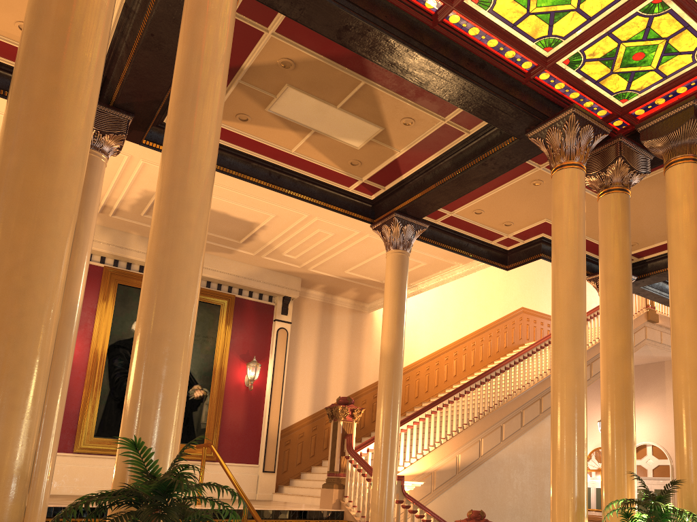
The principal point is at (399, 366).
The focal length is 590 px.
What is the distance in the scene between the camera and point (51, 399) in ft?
19.6

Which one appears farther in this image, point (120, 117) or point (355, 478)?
point (355, 478)

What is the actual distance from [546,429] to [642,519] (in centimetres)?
699

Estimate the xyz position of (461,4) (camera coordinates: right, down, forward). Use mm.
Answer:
(544, -3235, 5283)

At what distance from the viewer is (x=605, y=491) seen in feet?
20.4

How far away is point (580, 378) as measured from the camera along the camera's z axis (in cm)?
586

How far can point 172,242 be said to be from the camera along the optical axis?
3.69 meters

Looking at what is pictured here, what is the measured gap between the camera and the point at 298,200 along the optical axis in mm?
9415

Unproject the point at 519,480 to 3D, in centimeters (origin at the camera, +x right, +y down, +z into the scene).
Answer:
(249, 226, 1168)

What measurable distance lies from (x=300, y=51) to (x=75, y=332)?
12.2ft

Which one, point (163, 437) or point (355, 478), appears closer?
point (163, 437)

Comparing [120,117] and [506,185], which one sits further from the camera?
[506,185]

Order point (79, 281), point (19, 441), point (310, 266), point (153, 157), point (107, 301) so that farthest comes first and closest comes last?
point (310, 266), point (107, 301), point (153, 157), point (79, 281), point (19, 441)

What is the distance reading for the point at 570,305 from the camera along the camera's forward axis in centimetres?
600

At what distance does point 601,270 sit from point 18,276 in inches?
230

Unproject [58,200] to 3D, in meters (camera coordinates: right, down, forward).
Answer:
(-1.48, -0.73, 2.59)

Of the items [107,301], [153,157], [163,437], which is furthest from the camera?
[107,301]

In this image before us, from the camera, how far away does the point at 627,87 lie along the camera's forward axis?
248 inches

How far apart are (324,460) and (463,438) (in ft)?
12.6

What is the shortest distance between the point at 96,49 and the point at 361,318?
38.6 ft

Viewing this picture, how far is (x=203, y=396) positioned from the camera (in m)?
11.8

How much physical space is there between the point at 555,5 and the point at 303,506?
780 centimetres

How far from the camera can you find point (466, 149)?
7.48 metres
